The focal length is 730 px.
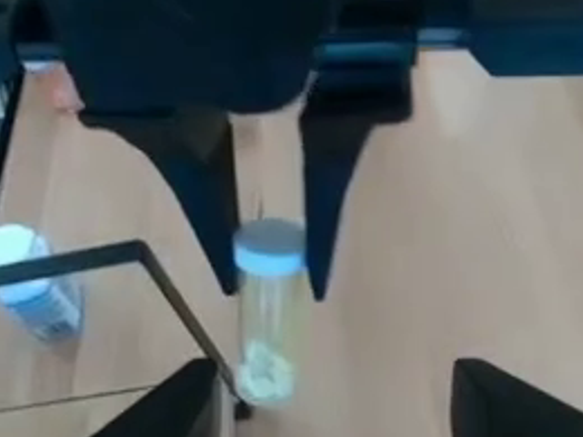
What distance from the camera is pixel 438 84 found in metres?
0.579

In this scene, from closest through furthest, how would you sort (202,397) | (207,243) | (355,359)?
(202,397) → (207,243) → (355,359)

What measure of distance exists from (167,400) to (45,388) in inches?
17.61

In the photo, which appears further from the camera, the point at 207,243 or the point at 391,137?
the point at 391,137

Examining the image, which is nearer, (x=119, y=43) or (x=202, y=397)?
(x=202, y=397)

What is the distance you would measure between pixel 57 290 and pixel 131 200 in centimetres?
11.8

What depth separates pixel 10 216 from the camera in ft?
1.979

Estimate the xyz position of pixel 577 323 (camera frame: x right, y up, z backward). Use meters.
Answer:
(0.170, -0.063, -0.429)

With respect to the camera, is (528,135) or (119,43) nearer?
(119,43)

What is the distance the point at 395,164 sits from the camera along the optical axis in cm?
53.9

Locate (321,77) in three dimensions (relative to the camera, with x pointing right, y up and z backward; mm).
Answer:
(8, 38, -196)

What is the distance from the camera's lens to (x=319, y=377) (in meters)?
0.449

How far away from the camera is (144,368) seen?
482mm

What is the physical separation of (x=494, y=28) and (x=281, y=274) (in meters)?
0.100

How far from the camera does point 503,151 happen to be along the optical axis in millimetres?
524

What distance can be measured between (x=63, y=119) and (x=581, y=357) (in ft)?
1.576

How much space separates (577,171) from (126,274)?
328 mm

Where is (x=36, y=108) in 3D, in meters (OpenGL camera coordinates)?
(-0.239, 0.103, -0.680)

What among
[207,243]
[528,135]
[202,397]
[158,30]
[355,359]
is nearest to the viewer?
[202,397]

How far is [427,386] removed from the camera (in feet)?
1.402

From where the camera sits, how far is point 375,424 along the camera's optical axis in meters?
0.420

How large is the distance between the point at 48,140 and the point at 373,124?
0.512 m

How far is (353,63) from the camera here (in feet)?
0.631
